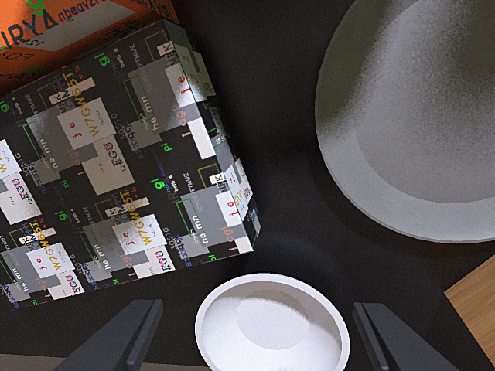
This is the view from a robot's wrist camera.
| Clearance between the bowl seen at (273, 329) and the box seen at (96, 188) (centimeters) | 2 |
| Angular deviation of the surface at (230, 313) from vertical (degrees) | 54 |
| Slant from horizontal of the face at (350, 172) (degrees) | 25 |
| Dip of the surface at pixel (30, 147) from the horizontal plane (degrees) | 0 |
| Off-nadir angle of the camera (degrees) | 20 |
